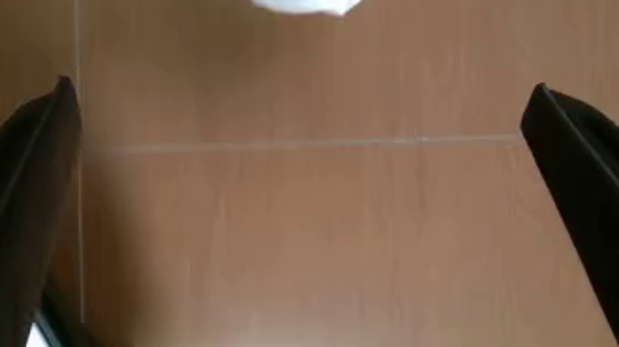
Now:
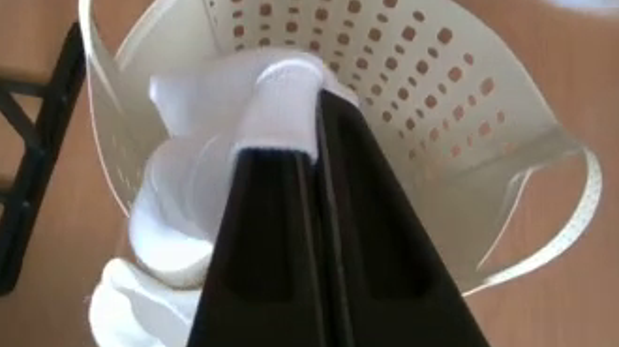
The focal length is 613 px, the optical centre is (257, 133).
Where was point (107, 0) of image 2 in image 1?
out of view
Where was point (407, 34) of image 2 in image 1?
out of view
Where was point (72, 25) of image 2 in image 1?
out of view
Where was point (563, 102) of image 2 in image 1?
out of view
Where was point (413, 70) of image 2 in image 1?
out of view
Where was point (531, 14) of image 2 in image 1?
out of view
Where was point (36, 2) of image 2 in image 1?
out of view
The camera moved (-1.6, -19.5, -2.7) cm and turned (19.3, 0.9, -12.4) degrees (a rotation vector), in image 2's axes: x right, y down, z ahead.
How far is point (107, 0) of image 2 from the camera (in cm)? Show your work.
Match in image 1: out of view, so can't triangulate
Depth ≈ 93.9 cm
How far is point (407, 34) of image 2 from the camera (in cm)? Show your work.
Match in image 1: out of view, so can't triangulate
Depth ≈ 65.9 cm
